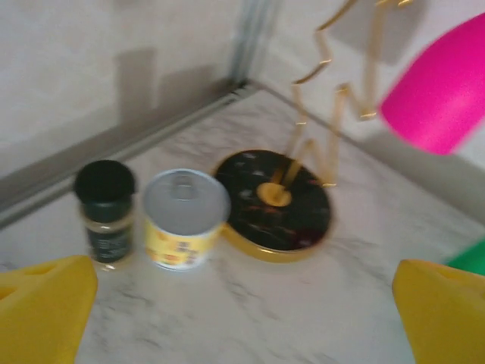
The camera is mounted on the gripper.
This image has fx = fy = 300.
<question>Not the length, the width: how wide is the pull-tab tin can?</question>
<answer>6.6 centimetres.</answer>
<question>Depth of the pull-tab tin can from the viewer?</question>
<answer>25.7 centimetres.</answer>
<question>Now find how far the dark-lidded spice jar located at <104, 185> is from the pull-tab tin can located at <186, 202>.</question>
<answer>7.9 centimetres.</answer>
